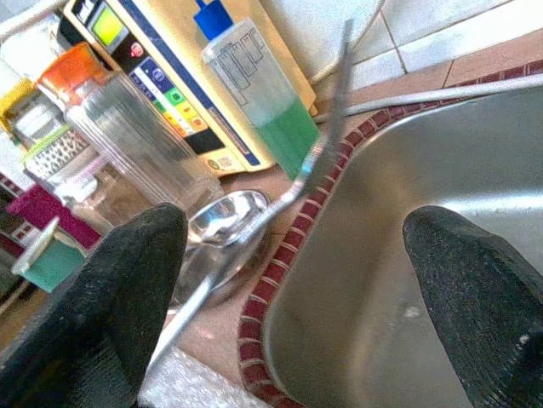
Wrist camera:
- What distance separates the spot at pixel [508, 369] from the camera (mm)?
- 62 millimetres.
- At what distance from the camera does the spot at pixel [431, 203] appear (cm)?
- 42 centimetres.
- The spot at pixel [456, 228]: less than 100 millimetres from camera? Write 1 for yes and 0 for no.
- 1
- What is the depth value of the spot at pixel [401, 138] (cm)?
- 38 centimetres.
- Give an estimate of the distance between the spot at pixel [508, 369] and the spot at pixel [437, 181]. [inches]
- 15 inches.
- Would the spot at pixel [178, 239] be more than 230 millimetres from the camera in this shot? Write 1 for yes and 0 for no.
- 0
